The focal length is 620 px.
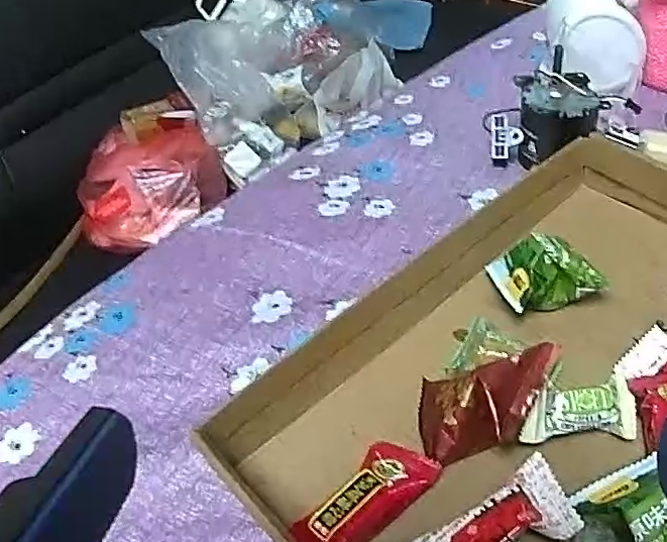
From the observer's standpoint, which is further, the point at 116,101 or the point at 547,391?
the point at 116,101

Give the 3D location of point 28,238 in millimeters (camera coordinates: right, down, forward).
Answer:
(-524, -49, 971)

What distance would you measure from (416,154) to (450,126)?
4.9 cm

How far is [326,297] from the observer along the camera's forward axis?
1.154 feet

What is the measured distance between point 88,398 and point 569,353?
250 millimetres

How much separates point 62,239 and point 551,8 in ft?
2.814

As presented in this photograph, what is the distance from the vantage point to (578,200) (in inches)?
14.86

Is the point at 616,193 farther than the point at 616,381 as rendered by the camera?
Yes

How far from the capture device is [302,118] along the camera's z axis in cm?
107.2

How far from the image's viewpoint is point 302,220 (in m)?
0.402

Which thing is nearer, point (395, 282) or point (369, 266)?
point (395, 282)

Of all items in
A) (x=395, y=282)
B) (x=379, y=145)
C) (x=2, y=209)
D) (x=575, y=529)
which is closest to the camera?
(x=575, y=529)

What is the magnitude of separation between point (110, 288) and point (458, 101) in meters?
0.314

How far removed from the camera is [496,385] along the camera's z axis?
0.812 feet

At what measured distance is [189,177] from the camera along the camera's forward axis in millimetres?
914

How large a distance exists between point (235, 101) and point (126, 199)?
0.836ft

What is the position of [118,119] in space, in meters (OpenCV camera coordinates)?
(-0.397, -0.270, 1.064)

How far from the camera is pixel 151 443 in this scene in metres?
0.289

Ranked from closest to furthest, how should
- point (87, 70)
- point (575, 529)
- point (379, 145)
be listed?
1. point (575, 529)
2. point (379, 145)
3. point (87, 70)

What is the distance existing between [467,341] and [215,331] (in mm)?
138

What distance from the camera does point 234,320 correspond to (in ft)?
1.130

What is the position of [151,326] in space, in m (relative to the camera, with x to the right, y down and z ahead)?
(-0.104, 0.032, 0.342)

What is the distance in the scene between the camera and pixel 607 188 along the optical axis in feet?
1.224
